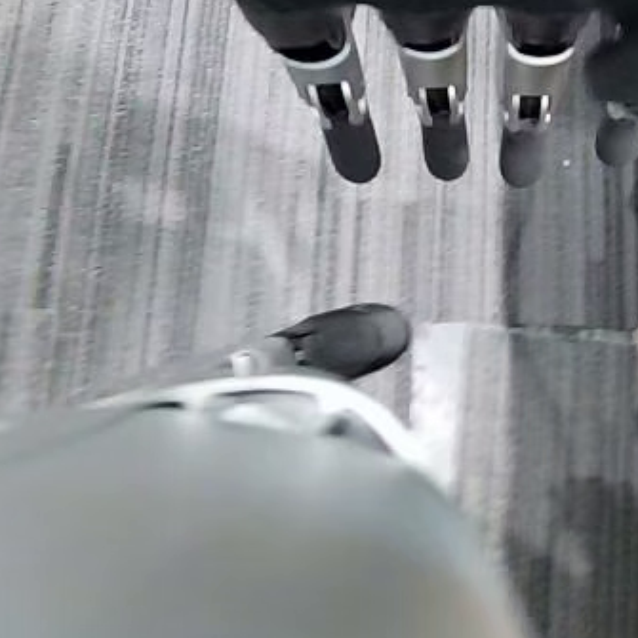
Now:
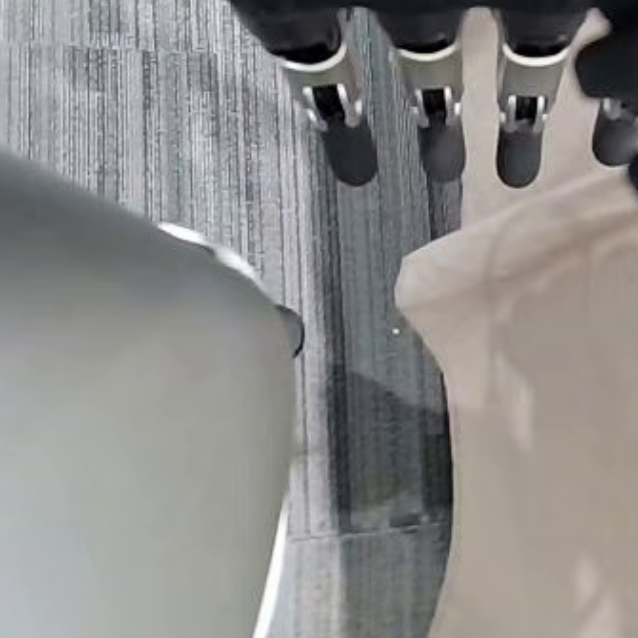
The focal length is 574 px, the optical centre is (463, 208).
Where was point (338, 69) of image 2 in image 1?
on the gripper
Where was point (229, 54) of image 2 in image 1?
hidden
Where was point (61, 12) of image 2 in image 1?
out of view
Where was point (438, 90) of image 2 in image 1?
on the gripper
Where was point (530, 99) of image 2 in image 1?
on the gripper
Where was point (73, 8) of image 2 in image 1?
out of view
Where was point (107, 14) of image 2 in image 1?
out of view
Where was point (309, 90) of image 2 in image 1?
on the gripper
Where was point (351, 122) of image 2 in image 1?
on the gripper
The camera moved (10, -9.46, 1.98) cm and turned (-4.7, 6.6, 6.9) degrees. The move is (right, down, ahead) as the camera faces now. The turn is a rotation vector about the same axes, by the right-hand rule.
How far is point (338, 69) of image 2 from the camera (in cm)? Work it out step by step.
Same point in image 1: it moves with the camera, so can't triangulate
Depth by eye ≈ 13.4 cm
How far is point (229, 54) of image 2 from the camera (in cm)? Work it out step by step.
Same point in image 1: hidden, so can't triangulate
Depth by eye ≈ 56.0 cm
